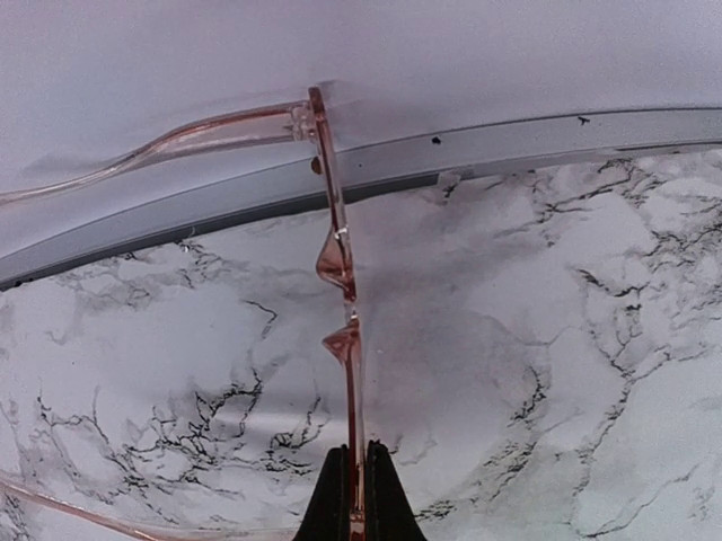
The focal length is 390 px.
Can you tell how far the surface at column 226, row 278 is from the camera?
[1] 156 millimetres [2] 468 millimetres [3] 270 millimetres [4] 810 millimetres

[1]

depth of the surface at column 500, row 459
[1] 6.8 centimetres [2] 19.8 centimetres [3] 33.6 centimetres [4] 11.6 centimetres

[4]

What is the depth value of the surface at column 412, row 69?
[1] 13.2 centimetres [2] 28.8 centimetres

[1]

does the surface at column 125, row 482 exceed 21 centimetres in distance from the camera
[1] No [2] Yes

[1]

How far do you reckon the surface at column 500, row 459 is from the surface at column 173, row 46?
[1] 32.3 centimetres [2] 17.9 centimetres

[2]

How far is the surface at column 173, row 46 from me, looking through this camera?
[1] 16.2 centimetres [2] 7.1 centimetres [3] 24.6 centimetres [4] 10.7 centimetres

[4]

